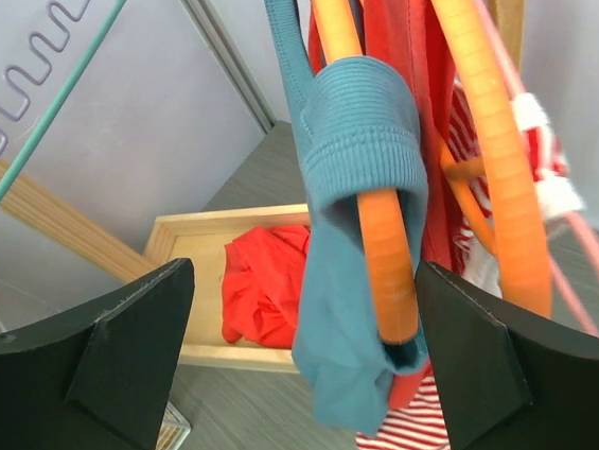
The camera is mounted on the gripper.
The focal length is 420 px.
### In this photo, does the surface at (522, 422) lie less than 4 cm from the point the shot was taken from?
no

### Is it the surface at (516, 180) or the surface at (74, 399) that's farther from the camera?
the surface at (516, 180)

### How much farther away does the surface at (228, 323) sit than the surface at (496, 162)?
47.5 cm

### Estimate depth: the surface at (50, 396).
7.0 cm

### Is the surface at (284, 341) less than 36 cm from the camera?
no

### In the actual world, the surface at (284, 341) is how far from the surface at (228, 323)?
9.7 cm

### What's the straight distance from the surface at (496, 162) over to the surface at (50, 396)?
12.0 cm

